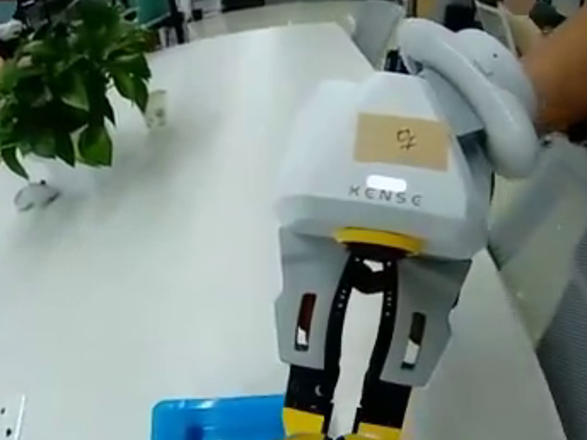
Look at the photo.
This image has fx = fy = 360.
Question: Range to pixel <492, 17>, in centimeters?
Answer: 159.2cm

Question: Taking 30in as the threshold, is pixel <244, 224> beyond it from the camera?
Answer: No

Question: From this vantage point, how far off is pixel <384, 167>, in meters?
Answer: 0.092m

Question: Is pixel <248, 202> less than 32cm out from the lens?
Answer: No

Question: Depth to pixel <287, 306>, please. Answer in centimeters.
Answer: 16.0cm

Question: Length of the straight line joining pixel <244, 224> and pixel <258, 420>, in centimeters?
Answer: 26.5cm

